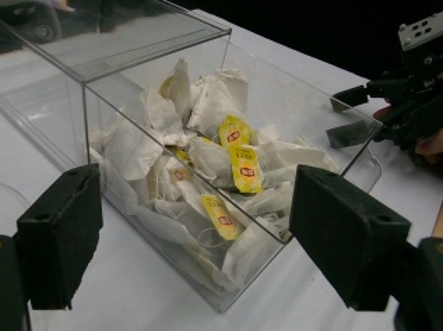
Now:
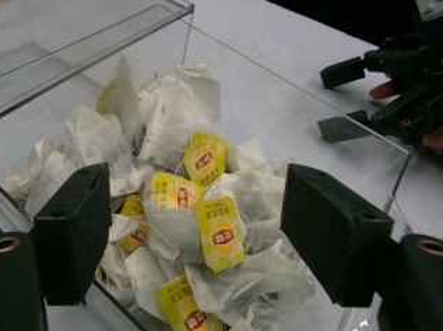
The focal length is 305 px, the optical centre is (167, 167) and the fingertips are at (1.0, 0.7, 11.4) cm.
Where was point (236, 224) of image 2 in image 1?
[257, 168]
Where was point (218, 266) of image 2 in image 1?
[243, 188]
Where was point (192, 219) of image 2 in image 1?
[226, 154]
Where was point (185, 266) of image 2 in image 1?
[219, 188]
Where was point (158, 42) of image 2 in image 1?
[203, 54]
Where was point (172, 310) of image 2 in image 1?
[210, 209]
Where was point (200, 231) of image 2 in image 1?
[231, 163]
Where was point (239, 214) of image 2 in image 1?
[259, 165]
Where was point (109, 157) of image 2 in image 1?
[167, 121]
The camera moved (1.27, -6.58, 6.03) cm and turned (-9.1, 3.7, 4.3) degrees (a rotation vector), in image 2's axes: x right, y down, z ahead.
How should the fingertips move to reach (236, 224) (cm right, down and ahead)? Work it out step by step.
In image 1: (257, 168)
Lens distortion: small
Corrected for the turn = (257, 168) rotated by (9.1, -3.7, -4.3) degrees = (235, 114)
Shift in y = 114 − 224 = -110 px
Pixels from centre = 114 − 167 = -53 px
Depth = (focal length × move down − pixels from centre × move ahead) / shift = (305 × (-6.58) − (-53) × 6.03) / (-110) = (-2006.9 − (-319.59)) / (-110) = -1687.31 / (-110) = 15.3 cm
Right of the camera = (x − centre x) × depth / focal length = (236 − 167) × 15.3 / 305 = 3.5 cm
Down from the camera = (y − centre y) × depth / focal length = (224 − 167) × 15.3 / 305 = 2.9 cm
From the fingertips = (right, down, depth) − fingertips = (3.5, 2.9, 15.3) − (1.0, 0.7, 11.4) = (2.5, 2.2, 3.9) cm
Is that point where the fingertips would close? no
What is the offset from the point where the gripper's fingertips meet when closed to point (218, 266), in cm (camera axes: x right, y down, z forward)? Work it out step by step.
In image 1: (243, 188)
Lens distortion: small
Corrected for the turn = (243, 188) rotated by (9.1, -3.7, -4.3) degrees = (222, 135)
Shift in y = 135 − 266 = -131 px
Pixels from centre = 135 − 167 = -32 px
Depth = (focal length × move down − pixels from centre × move ahead) / shift = (305 × (-6.58) − (-32) × 6.03) / (-131) = (-2006.9 − (-192.96)) / (-131) = -1813.94 / (-131) = 13.8 cm
Right of the camera = (x − centre x) × depth / focal length = (218 − 167) × 13.8 / 305 = 2.3 cm
Down from the camera = (y − centre y) × depth / focal length = (266 − 167) × 13.8 / 305 = 4.5 cm
From the fingertips = (right, down, depth) − fingertips = (2.3, 4.5, 13.8) − (1.0, 0.7, 11.4) = (1.3, 3.8, 2.4) cm
Is that point where the fingertips would close? no
